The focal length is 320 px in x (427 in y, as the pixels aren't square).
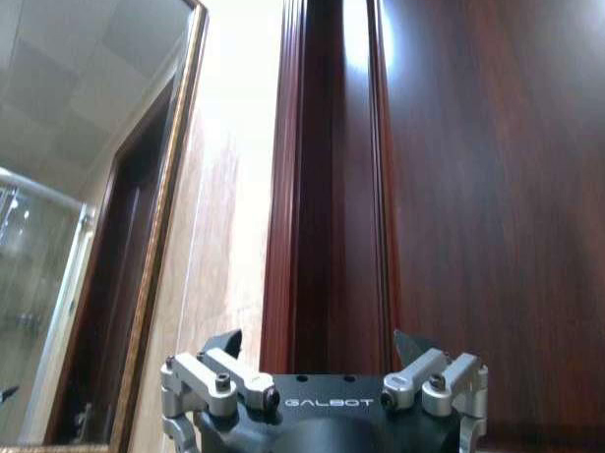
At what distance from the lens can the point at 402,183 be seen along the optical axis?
0.634 meters

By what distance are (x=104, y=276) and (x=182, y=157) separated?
98.1cm

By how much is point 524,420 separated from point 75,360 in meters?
1.725

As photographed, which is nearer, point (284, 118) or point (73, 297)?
point (284, 118)

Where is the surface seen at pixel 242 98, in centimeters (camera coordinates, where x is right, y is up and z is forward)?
(-19.3, 30.9, 104.5)

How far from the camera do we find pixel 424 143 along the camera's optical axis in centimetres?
62.6

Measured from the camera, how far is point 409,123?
2.185 ft

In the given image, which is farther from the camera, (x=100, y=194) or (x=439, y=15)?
(x=100, y=194)

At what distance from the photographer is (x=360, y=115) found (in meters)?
0.773

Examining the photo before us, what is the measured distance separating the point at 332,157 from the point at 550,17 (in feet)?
1.453

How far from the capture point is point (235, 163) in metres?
0.988

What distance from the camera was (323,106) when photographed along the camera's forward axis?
2.706 ft

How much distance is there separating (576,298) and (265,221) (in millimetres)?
598

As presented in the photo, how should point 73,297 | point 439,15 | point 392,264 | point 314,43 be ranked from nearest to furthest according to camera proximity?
point 392,264
point 439,15
point 314,43
point 73,297

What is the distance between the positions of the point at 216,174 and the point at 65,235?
1.457 m

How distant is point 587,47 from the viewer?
48.2 centimetres

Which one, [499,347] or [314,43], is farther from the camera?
[314,43]

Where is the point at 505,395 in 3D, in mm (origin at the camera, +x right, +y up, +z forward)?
(270, -169, 424)

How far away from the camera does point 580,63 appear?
48.2 centimetres

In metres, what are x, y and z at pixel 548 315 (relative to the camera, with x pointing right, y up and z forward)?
(0.321, -0.088, 0.417)

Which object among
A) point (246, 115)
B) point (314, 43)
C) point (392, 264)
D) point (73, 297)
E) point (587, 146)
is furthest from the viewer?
point (73, 297)

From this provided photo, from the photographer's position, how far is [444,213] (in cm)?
55.8

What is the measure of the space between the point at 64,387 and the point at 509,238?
174.7 cm
